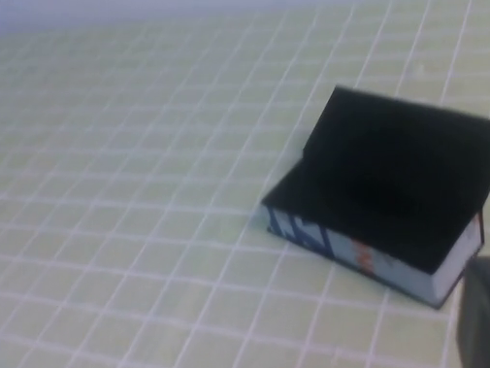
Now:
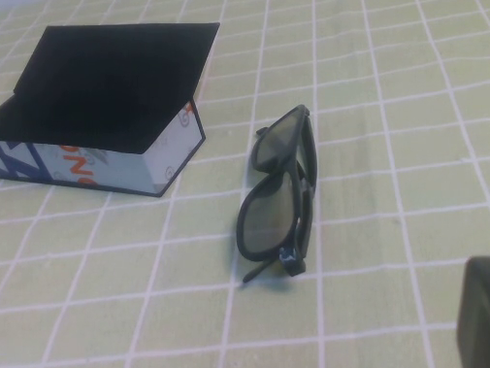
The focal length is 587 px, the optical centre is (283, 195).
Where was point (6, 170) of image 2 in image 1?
[293, 236]
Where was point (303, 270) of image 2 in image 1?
out of view
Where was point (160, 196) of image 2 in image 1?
[438, 309]
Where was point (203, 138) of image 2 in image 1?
[482, 243]
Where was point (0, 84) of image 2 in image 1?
[278, 118]
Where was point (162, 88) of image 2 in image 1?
[451, 195]
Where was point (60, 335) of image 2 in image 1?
out of view
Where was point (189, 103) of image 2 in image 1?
[477, 214]
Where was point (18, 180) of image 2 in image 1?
[302, 246]
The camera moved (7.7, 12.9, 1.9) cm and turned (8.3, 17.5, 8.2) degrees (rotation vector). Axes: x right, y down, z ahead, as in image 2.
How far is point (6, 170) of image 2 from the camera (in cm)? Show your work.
Same point in image 1: (293, 236)
Lens distortion: small
With the camera's turn undone = (293, 236) rotated by (-8.3, -17.5, -8.2) degrees = (120, 338)
Disparity in y = 338 - 170 = 168 px
Pixels from centre = 338 - 195 = 143 px
Depth = (focal length * move down - pixels from centre * move ahead) / disparity = (587 * 12.9 - 143 * 1.9) / 168 = (7572.3 - 271.7) / 168 = 7300.6 / 168 = 43.5 cm
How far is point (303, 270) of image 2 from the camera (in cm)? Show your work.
Same point in image 1: out of view, so can't triangulate
Estimated depth ≈ 30.3 cm
